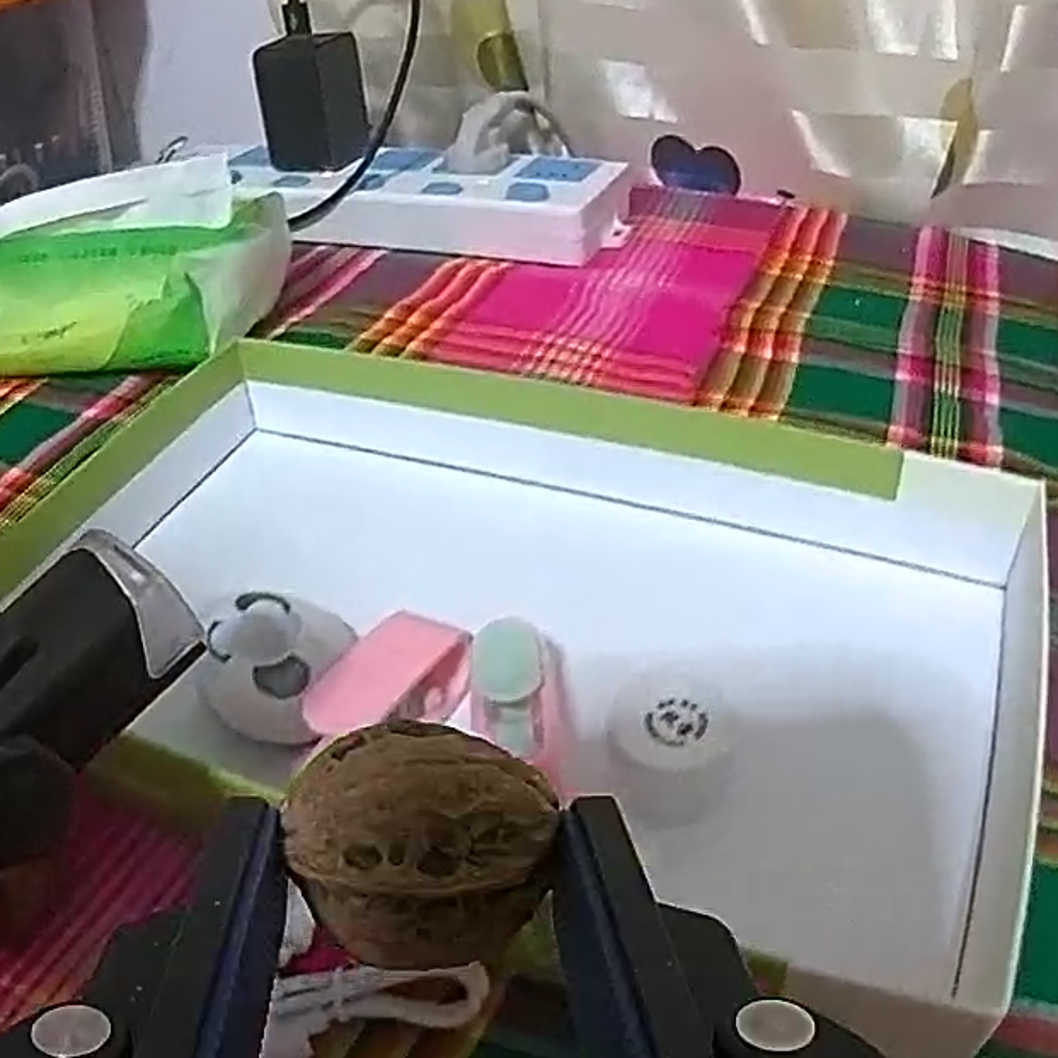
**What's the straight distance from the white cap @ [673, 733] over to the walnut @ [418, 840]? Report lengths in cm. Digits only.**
11.0

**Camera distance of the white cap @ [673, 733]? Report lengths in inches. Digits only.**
8.1

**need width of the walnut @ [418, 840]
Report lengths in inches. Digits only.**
1.2

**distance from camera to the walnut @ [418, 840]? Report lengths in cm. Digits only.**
11.0

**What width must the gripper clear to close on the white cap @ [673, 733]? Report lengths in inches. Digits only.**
1.0

